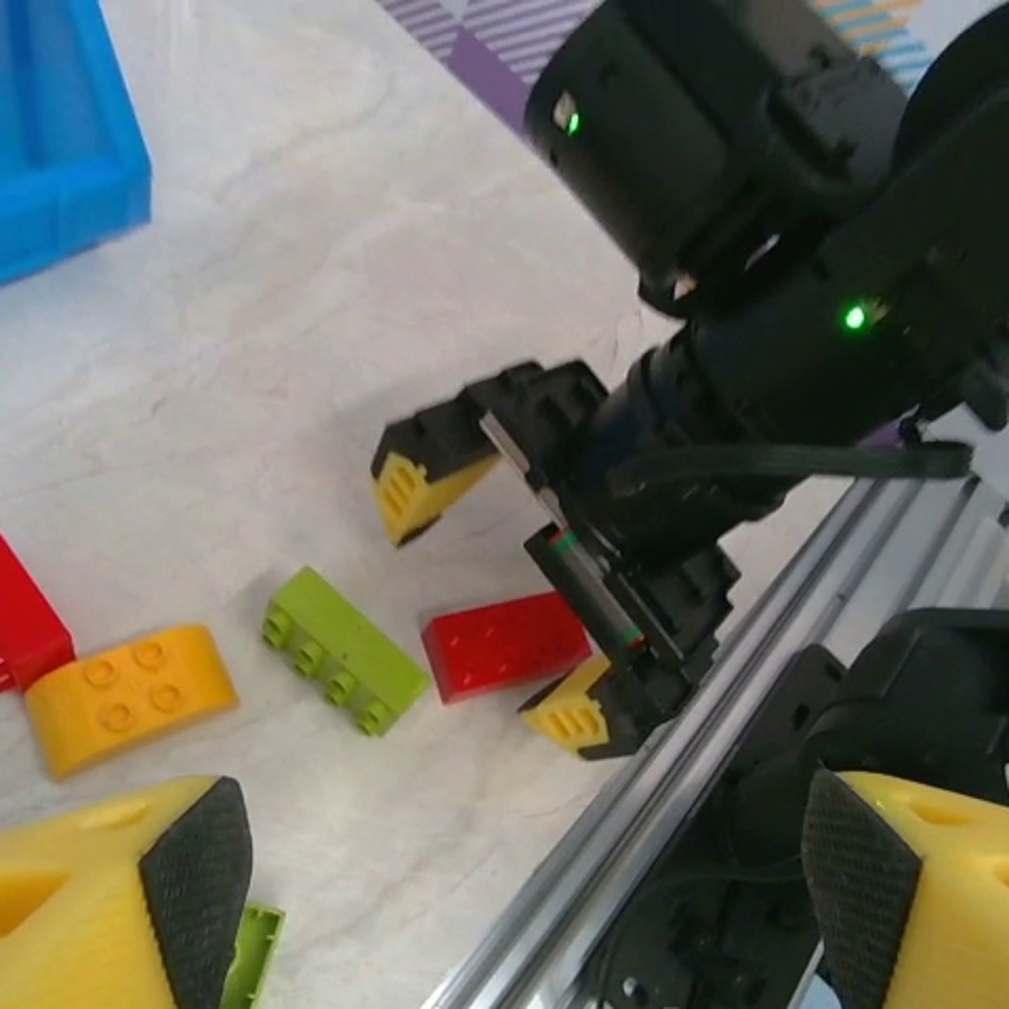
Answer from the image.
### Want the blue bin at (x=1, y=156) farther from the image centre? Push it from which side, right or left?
right

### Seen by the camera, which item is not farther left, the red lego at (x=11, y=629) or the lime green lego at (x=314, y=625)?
the lime green lego

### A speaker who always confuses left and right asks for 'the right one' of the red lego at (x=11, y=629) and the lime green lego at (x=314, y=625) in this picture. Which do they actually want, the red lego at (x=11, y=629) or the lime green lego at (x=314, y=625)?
the red lego

